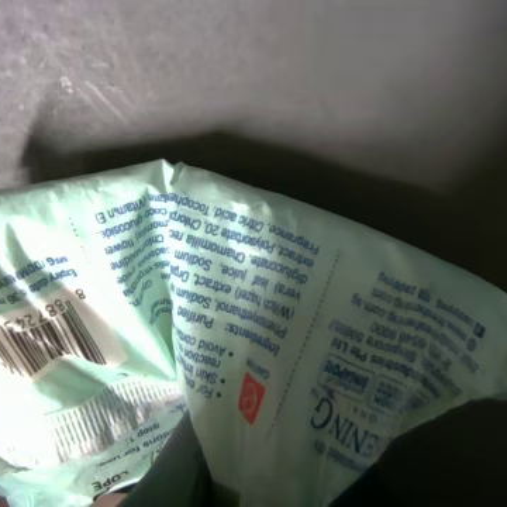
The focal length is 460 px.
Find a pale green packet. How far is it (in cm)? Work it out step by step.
Position in the image: (220, 310)
Endpoints: (201, 169), (201, 445)
Size in the image = 445 - 169 = 276 px
Actual size ~ 4.7 cm
Depth = focal length * actual size / size in the image = 460 * 4.7 / 276 = 7.8 cm
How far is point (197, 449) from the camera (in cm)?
6.9
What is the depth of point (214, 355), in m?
0.081
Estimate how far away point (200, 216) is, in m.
0.082
